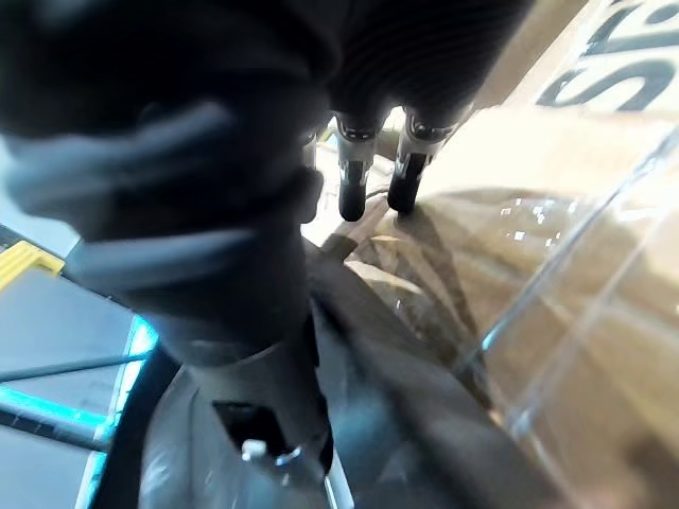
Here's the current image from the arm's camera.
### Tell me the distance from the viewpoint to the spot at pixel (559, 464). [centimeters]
9.7cm

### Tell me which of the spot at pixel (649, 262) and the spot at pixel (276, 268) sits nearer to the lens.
The spot at pixel (276, 268)

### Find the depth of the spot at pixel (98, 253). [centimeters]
5.5cm

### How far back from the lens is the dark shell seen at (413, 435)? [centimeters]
9.1cm

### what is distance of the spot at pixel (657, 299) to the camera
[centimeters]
10.3cm

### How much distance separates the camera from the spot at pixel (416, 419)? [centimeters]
9.2cm

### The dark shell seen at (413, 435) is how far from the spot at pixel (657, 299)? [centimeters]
9.1cm

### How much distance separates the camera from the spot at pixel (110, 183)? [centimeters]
5.0cm

